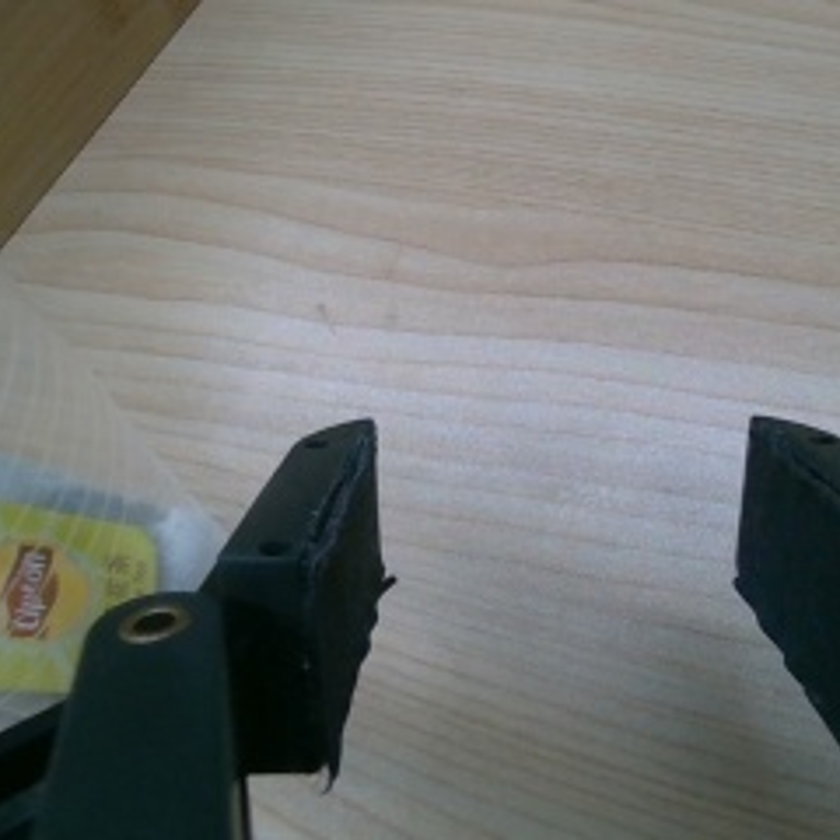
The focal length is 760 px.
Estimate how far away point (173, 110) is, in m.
0.214
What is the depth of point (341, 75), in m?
0.212
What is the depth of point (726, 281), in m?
0.160
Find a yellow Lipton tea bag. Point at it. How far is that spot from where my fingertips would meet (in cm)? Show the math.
Where the fingertips would meet: pixel (556, 464), depth ≈ 11.2 cm
Yellow Lipton tea bag: pixel (29, 568), depth ≈ 10.9 cm
Ahead = object depth − fingertip depth = 10.9 − 11.2 = -0.3 cm
Right of the fingertips ≈ -7.6 cm
Down from the fingertips ≈ 1.5 cm
Straight-line distance = √(ahead² + right² + down²) = √((-0.3)² + (-7.6)² + 1.5²) = 7.8 cm
